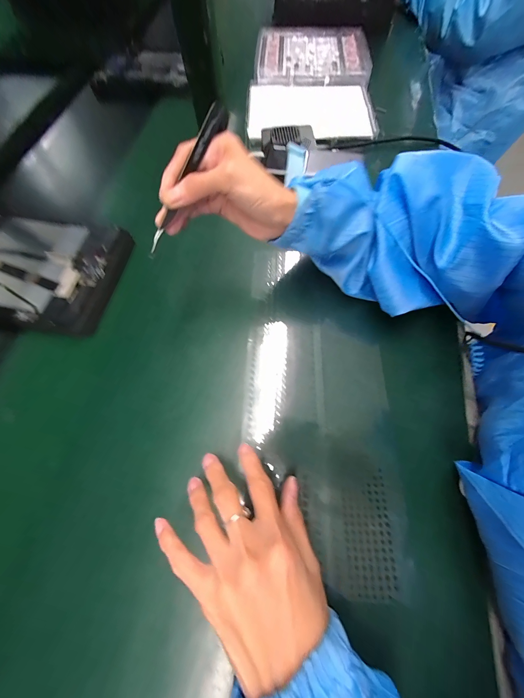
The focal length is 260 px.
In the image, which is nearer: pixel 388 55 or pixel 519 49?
pixel 519 49

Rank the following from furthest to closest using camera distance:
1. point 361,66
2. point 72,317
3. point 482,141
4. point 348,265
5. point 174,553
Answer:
point 482,141, point 361,66, point 72,317, point 348,265, point 174,553

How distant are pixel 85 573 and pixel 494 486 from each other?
19.51 inches

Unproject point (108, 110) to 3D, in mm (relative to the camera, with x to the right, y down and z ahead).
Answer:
(-314, -486, 520)

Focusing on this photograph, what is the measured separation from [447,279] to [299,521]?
0.240m

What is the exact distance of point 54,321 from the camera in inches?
11.17

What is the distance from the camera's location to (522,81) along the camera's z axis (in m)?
0.529

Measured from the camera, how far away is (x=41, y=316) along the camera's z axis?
28.6 cm

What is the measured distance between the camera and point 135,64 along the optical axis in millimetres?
494

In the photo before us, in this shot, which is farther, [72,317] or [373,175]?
[373,175]

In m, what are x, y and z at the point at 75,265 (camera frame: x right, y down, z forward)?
(-0.227, -0.102, 0.311)

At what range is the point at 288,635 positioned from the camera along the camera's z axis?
0.130 metres

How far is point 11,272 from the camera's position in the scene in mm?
312

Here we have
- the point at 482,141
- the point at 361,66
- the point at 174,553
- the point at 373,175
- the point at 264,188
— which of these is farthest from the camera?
the point at 482,141

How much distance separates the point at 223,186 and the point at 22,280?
28.4 cm

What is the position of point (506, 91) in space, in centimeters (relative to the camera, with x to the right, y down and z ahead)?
(52.5, -55.4, 54.8)

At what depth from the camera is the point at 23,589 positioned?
0.985 feet

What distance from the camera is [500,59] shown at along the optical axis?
0.517 m

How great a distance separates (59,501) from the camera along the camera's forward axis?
36.9 centimetres

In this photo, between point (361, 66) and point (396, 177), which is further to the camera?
point (361, 66)

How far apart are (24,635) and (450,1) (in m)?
1.189

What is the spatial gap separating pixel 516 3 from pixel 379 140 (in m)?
0.358

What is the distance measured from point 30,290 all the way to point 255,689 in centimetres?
39.8
